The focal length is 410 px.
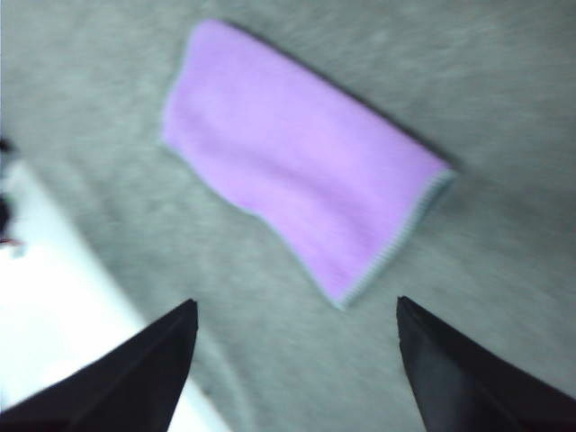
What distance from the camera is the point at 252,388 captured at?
0.992 feet

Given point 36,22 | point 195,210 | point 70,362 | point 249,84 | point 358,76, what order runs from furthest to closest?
point 36,22 > point 70,362 > point 195,210 > point 249,84 > point 358,76

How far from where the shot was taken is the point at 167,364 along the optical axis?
3.93 inches

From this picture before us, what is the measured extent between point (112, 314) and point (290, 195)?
224 mm

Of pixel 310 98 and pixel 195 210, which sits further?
pixel 195 210

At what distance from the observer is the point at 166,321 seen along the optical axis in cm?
10.7

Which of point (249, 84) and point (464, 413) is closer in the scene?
point (464, 413)

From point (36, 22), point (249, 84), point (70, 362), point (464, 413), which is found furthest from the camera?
point (36, 22)

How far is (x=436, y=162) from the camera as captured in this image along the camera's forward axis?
24.2cm

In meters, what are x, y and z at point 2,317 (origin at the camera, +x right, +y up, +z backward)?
(-0.353, -0.123, -0.490)

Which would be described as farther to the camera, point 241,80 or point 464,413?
point 241,80

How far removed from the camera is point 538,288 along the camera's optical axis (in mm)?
219

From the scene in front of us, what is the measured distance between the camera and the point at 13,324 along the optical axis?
18.77 inches

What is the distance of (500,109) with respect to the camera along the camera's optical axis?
9.29 inches

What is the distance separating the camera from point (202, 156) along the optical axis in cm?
33.8

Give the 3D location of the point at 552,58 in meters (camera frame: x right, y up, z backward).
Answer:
(0.141, 0.086, -0.224)

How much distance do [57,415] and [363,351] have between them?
0.723 ft

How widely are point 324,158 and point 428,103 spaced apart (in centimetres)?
7.6

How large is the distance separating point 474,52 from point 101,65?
0.372 metres

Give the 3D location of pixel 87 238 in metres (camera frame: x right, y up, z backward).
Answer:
(-0.213, -0.025, -0.419)

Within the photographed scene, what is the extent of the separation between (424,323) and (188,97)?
12.11 inches

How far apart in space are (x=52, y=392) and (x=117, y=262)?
34.2 centimetres

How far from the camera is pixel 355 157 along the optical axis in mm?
273
